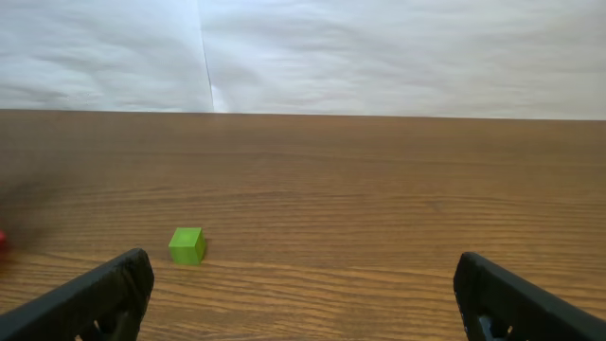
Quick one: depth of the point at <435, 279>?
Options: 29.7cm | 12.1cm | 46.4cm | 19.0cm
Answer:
29.7cm
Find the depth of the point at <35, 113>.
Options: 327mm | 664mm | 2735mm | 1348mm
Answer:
664mm
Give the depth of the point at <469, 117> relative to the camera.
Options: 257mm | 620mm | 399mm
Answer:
620mm
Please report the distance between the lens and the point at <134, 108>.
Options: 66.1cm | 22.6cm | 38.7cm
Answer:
66.1cm
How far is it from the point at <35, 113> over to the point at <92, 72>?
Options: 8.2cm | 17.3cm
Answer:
17.3cm
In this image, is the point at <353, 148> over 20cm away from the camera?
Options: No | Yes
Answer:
Yes
